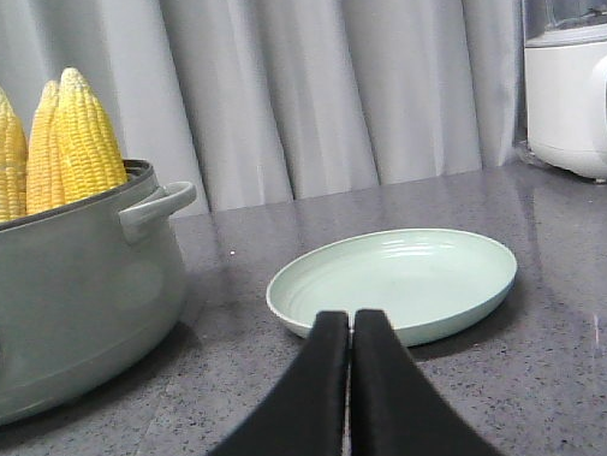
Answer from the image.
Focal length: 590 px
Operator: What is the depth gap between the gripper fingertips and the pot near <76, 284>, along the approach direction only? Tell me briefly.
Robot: 0.238m ahead.
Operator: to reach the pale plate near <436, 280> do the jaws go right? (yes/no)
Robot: Yes.
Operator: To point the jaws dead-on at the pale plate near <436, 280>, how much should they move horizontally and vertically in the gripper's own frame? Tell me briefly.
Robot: It's 0.074m right and 0.166m down in the gripper's frame.
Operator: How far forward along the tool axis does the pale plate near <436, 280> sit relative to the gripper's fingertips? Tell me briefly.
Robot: That'd be 0.338m.
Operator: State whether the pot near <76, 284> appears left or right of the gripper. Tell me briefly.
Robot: Left, I think.
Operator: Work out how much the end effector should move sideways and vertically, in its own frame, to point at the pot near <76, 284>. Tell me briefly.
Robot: Move 0.173m left and 0.112m down.
